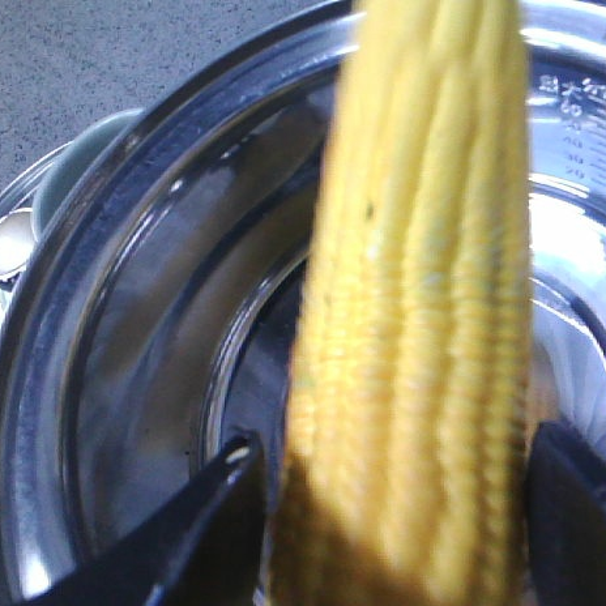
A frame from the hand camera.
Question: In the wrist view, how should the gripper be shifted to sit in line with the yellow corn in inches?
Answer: Right 0.2 in, then up 1.3 in.

